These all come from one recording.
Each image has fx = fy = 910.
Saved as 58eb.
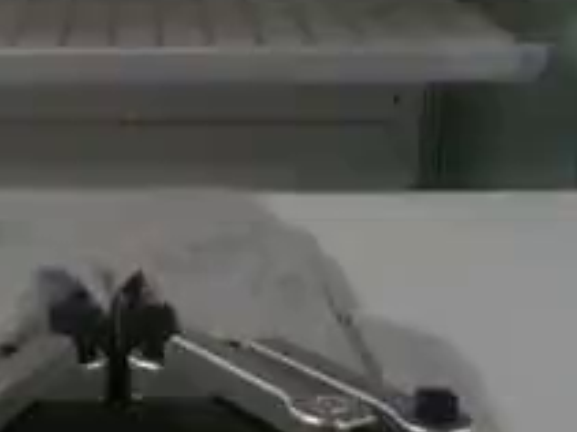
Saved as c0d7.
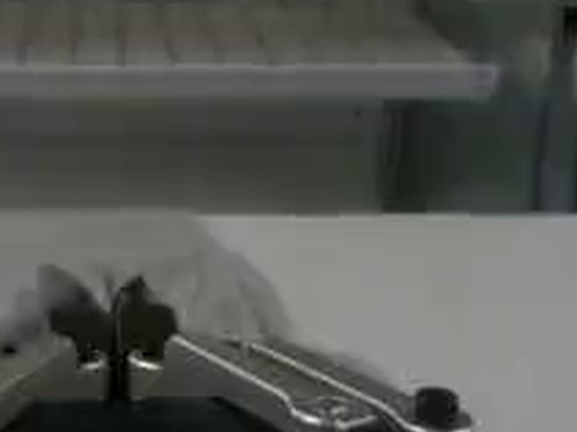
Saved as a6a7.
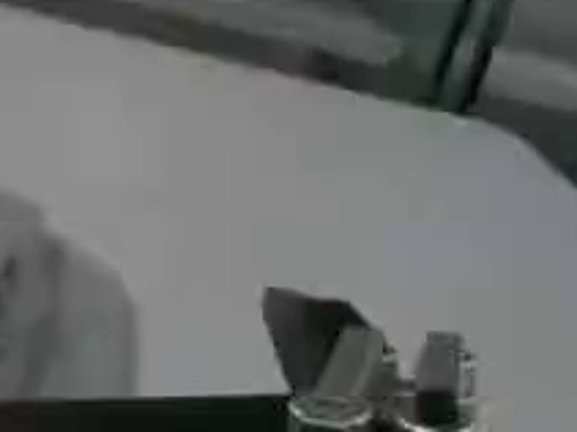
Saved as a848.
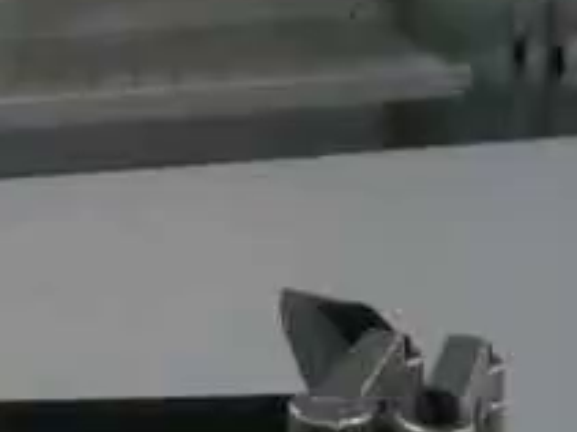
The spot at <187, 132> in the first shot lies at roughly one hundred thirty-nine centimetres from the camera.
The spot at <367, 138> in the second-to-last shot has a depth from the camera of sixty centimetres.
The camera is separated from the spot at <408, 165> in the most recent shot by sixty-four centimetres.
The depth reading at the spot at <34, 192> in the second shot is one hundred thirty-nine centimetres.
